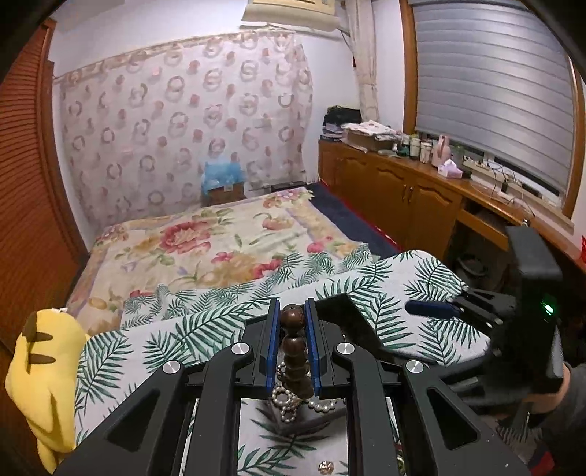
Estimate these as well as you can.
which of the spot at (x=152, y=110) and the spot at (x=198, y=372) does the camera see from farther away

The spot at (x=152, y=110) is farther.

Is the spot at (x=187, y=372) nearer the camera than the spot at (x=343, y=212) is?

yes

What distance is the spot at (x=463, y=187) from the camera at? (in meters) Round it.

Depth: 0.98m.

